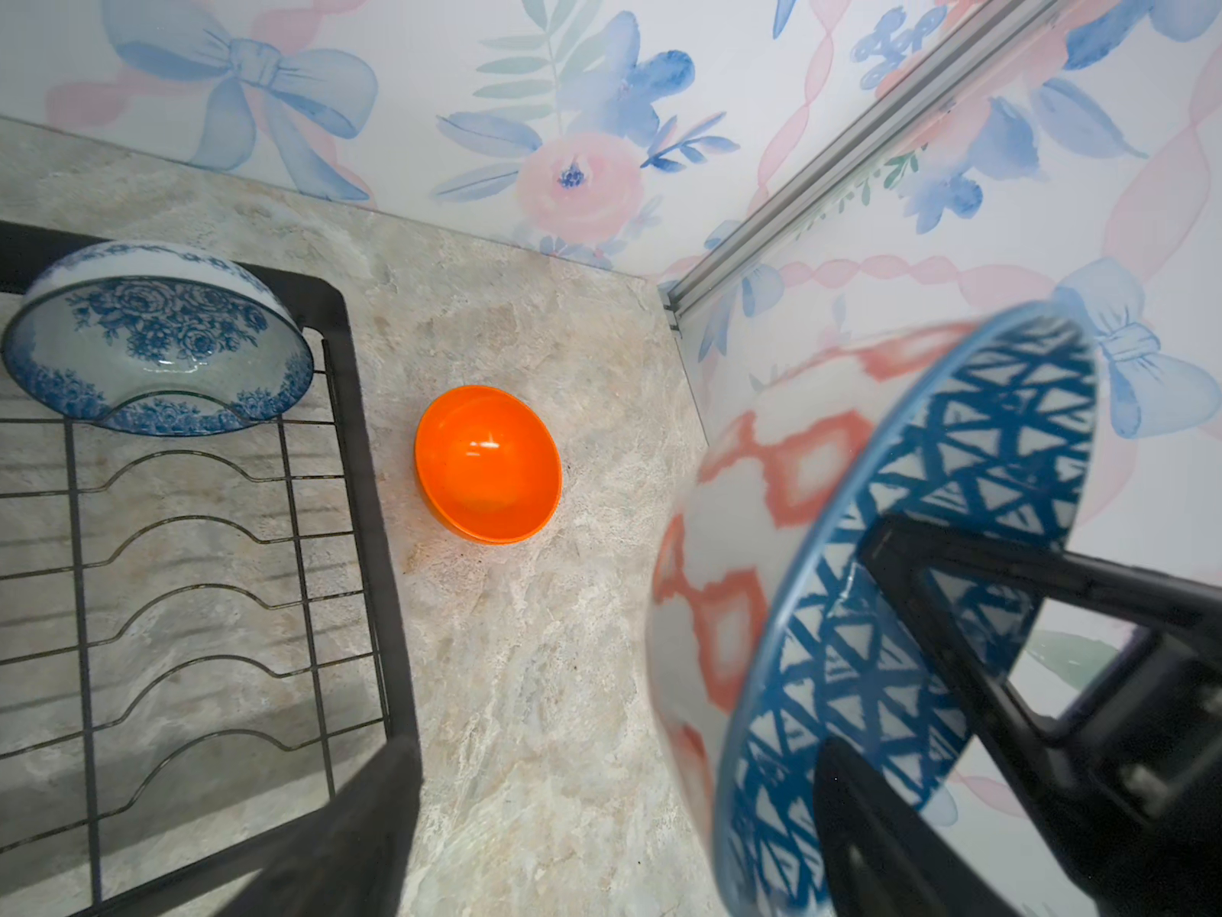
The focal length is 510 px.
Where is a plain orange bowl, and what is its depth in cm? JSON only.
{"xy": [489, 469], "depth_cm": 39.6}
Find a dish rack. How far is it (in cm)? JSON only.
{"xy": [127, 788], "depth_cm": 24.6}
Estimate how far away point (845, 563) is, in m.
0.154
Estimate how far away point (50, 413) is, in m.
0.270
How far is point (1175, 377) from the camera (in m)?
0.400
